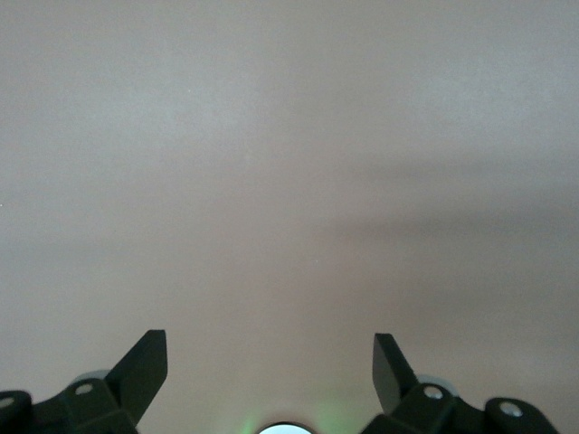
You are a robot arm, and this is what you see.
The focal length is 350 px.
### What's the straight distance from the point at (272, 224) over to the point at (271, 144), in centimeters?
roughly 13.3 cm

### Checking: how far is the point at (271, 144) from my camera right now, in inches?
roughly 22.2 in

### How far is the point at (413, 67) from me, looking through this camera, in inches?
roughly 21.0 in

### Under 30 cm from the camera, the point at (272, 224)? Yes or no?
no

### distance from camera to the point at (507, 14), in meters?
roughly 0.516 m

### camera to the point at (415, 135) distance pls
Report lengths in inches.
roughly 21.9 in

